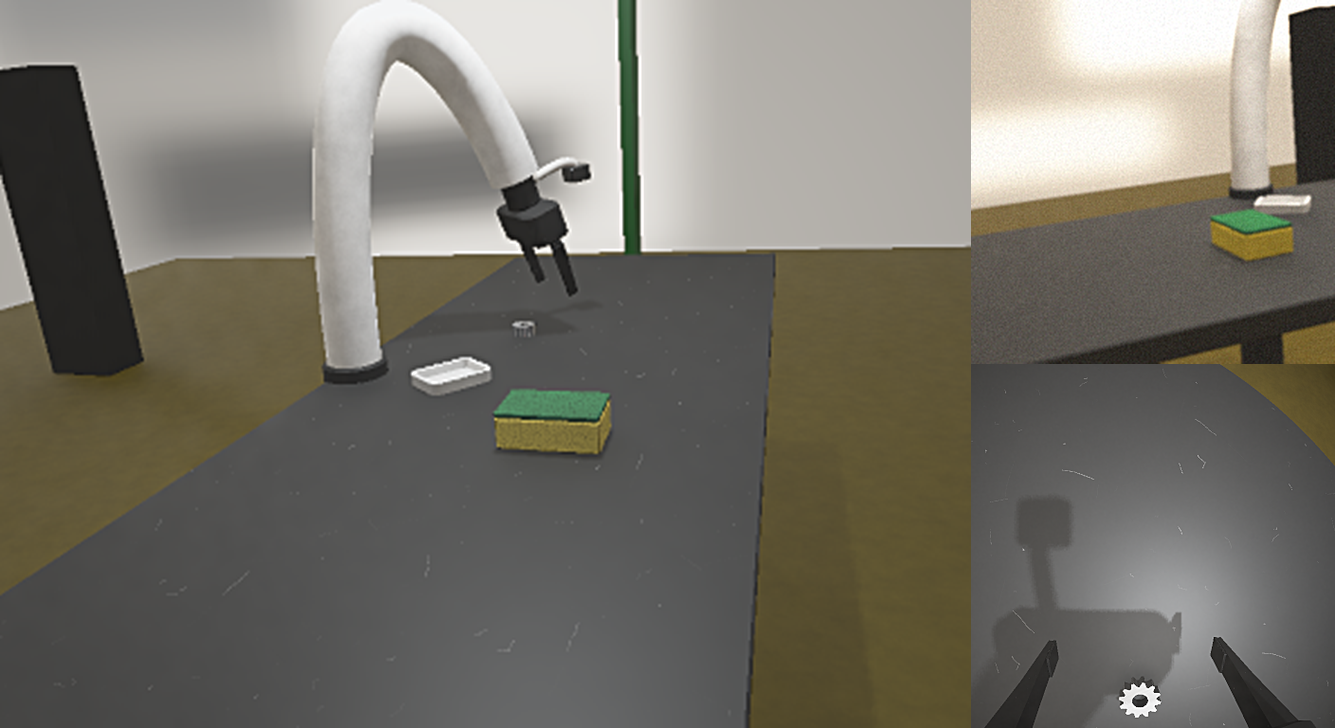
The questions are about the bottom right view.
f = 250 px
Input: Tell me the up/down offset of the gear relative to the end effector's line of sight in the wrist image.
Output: It's 3.3 in down.
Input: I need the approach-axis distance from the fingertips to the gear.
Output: Something like 1.1 in.
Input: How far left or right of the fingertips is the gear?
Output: Should be 0.3 in right.
